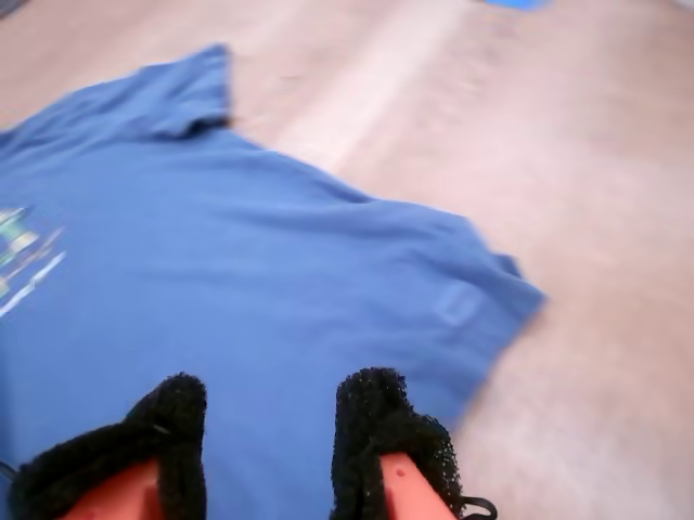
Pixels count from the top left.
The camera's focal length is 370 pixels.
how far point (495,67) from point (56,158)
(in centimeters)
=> 45.0 cm.
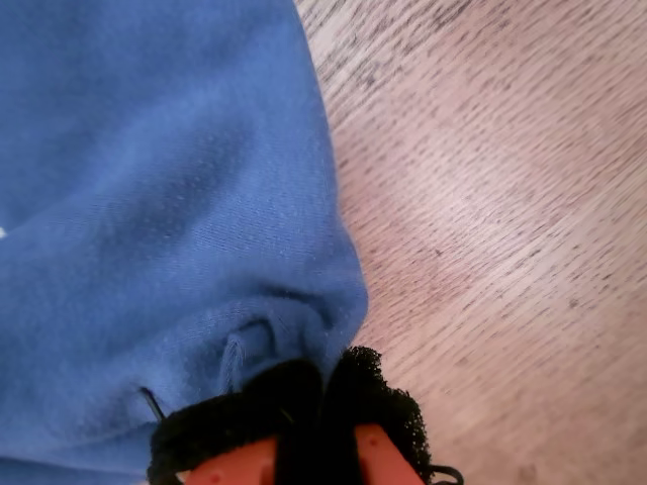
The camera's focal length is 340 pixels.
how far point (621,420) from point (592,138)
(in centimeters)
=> 10.1 cm.
